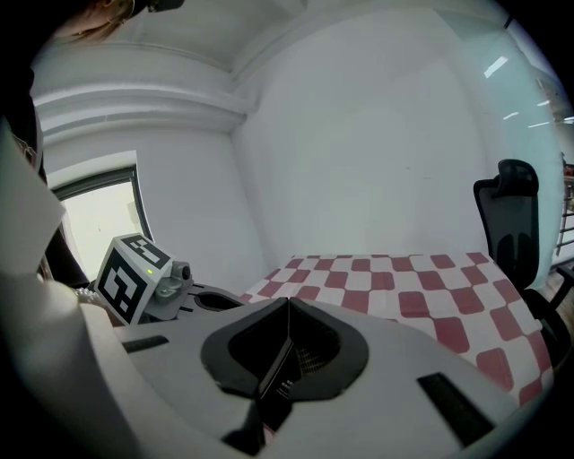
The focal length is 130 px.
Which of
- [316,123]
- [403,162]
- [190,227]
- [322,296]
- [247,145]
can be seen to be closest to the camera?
[322,296]

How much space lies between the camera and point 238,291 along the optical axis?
4.645ft

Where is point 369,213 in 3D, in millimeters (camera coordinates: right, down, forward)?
(617, -117, 931)

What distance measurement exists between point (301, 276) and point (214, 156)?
64.19 inches

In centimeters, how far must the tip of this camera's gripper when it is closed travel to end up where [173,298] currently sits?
11.8

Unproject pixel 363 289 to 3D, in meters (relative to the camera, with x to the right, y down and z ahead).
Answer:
(0.208, 0.168, 0.329)

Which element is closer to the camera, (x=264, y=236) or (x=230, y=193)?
(x=230, y=193)

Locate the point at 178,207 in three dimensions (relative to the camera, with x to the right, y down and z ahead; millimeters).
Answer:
(-1006, -198, 1023)

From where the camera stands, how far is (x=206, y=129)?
1.25 meters

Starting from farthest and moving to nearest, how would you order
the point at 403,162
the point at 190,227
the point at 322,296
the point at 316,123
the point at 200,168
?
the point at 200,168
the point at 190,227
the point at 316,123
the point at 403,162
the point at 322,296

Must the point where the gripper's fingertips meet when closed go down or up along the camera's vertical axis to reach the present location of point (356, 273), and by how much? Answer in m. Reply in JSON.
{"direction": "down", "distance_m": 0.095}

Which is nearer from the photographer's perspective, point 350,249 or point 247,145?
point 350,249

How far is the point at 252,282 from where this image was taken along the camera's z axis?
63.09 inches

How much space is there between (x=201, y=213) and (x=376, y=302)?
1.47m

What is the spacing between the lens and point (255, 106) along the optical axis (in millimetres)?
1156

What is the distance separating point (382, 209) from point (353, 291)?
805 millimetres

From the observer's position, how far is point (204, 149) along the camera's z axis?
48.78 inches

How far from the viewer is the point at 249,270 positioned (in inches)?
62.95

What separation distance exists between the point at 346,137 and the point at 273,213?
102.4 centimetres

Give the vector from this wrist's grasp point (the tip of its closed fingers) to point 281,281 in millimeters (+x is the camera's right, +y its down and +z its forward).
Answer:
(-22, 143, 380)

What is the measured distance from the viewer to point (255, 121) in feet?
4.08

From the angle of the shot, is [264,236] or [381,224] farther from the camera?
[264,236]

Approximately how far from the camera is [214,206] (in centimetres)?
132.7

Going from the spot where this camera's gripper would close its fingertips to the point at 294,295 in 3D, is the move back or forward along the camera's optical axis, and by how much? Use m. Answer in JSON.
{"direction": "forward", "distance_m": 0.280}

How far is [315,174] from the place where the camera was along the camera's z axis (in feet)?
3.55

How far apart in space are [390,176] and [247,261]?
1.65 meters

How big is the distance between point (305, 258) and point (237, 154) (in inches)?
63.96
